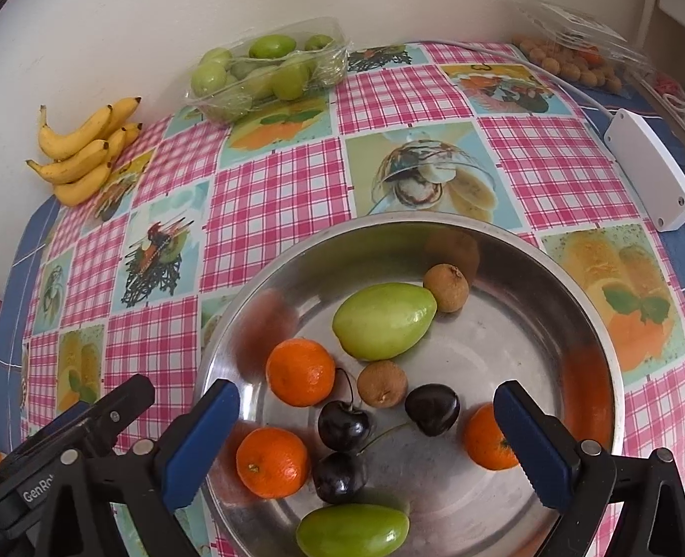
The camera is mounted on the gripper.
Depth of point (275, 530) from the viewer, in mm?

Looks like 130mm.

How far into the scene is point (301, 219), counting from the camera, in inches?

Approximately 8.9in.

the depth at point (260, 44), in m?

0.265m, roughly.

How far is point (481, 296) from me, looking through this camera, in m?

About 0.169m.

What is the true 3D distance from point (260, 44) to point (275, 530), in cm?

Straight line: 43.4cm.

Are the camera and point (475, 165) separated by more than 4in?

Yes

